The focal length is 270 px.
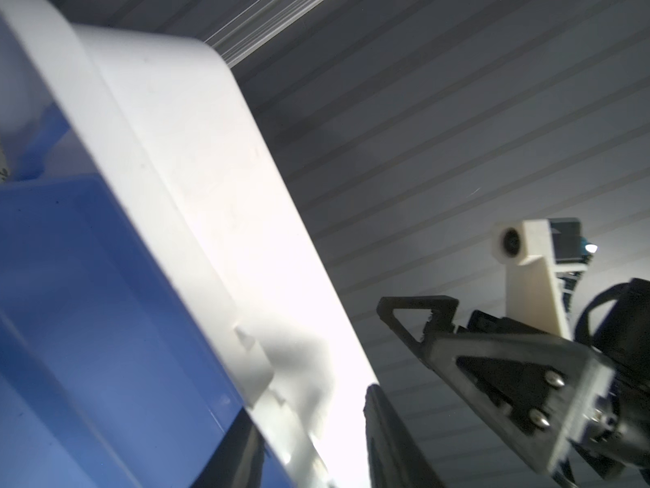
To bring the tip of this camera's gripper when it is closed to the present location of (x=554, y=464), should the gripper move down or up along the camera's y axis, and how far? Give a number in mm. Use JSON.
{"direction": "down", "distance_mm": 54}

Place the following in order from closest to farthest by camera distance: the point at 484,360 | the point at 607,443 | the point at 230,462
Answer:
the point at 230,462, the point at 484,360, the point at 607,443

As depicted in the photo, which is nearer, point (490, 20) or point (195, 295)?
point (195, 295)

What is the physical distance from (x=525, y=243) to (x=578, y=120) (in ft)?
1.156

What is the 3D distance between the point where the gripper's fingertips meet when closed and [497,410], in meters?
0.120

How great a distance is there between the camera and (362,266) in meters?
0.513

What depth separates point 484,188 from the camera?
449 millimetres

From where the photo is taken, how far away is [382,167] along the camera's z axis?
1.533 ft

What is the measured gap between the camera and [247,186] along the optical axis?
96mm

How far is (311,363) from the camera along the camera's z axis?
0.100 metres

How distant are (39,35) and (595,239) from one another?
61.6 cm

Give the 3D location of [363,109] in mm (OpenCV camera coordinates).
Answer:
(63, -207, 453)

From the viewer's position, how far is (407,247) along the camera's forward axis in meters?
0.489

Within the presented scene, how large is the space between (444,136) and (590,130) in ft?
0.656

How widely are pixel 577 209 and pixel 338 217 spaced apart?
369 mm

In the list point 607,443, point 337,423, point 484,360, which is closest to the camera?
point 337,423

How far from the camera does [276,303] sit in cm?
9.4

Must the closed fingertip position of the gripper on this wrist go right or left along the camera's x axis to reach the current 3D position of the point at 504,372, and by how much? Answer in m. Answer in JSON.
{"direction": "right", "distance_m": 0.110}

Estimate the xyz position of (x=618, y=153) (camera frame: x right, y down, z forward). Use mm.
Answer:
(425, -122, 412)

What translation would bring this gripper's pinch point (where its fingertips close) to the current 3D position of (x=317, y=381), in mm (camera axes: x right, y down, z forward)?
(1, -4, 6)

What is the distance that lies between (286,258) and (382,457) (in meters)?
0.064

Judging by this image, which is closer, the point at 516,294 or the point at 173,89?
the point at 173,89

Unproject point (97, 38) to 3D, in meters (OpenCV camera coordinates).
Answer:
(-0.059, -0.050, 0.069)

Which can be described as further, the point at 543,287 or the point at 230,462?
the point at 543,287

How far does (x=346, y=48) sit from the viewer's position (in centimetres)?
44.1

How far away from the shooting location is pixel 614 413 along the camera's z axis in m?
0.200
